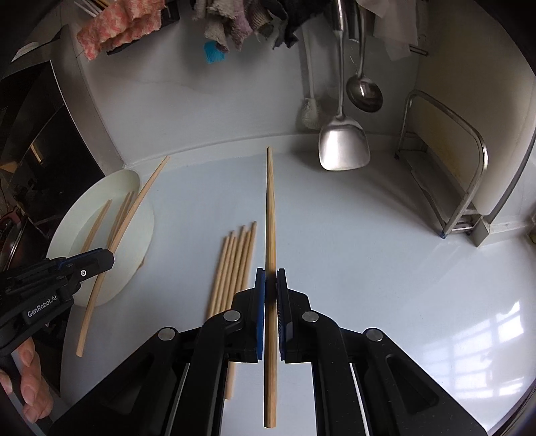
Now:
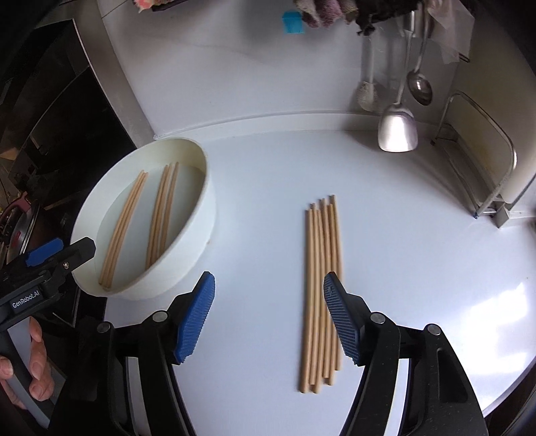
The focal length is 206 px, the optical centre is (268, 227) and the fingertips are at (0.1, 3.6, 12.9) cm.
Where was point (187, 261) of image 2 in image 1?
[120, 282]
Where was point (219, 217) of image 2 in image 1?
[155, 241]
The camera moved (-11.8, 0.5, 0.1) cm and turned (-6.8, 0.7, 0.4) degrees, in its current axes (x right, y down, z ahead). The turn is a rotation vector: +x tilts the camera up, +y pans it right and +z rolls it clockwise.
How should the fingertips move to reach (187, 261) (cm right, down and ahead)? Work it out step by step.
In image 1: (120, 282)
Lens distortion: too large to triangulate
Depth by eye ~ 23.1 cm
Right of the camera ~ -9.8 cm
Down from the camera ~ 4.0 cm
Offset = (right, down, depth) - fingertips = (-9.8, 4.0, 23.1) - (0.1, 3.6, 12.9) = (-9.9, 0.4, 10.2) cm
Between the fingers? no
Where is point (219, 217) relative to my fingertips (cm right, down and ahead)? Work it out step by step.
In image 1: (155, 241)
Lens distortion: too large to triangulate
Depth by eye ~ 30.4 cm
Right of the camera ~ -7.4 cm
Down from the camera ~ -1.4 cm
Offset = (right, down, depth) - fingertips = (-7.4, -1.4, 30.4) - (0.1, 3.6, 12.9) = (-7.5, -5.0, 17.5) cm
Between the fingers? no
